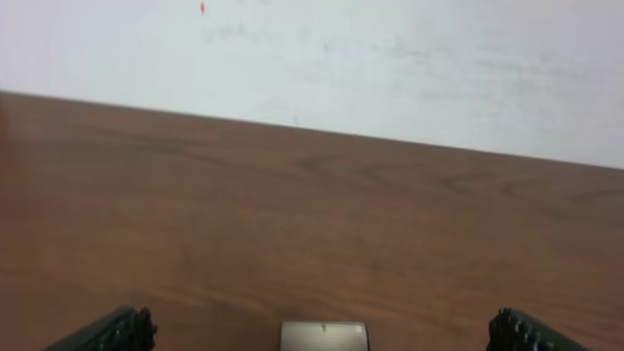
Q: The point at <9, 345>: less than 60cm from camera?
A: yes
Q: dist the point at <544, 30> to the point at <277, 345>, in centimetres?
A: about 52.6cm
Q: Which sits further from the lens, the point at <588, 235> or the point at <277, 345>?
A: the point at <588, 235>
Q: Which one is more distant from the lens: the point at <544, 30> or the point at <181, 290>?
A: the point at <544, 30>
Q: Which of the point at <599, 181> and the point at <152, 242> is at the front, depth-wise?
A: the point at <152, 242>
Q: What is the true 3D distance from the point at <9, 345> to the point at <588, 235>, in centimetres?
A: about 62.1cm
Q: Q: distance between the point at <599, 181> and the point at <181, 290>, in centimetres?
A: about 62.3cm
